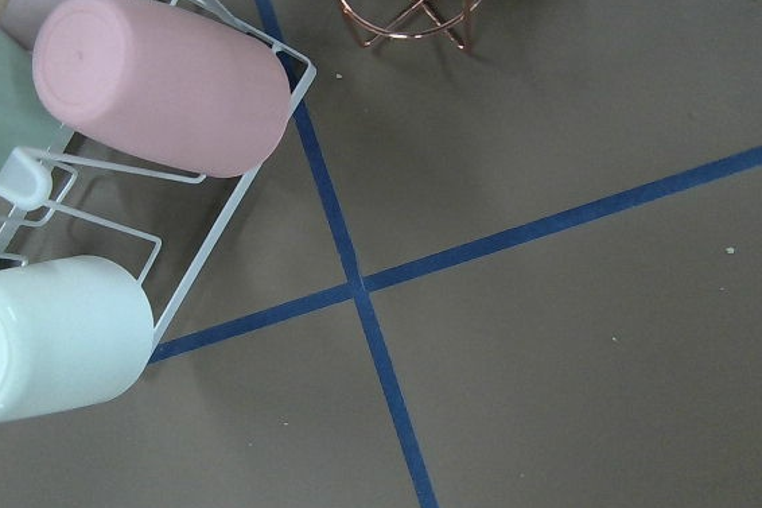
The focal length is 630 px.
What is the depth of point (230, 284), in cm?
39.0
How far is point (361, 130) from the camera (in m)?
0.380
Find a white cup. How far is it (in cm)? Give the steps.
Location: (49, 337)
Endpoints: (15, 269), (42, 414)
Size in the image = √((42 - 15)² + (414 - 269)²) = 147 px
Actual size ≈ 6.2 cm
Depth = focal length · actual size / size in the image = 630 · 6.2 / 147 = 26.6 cm
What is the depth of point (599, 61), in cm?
35.4
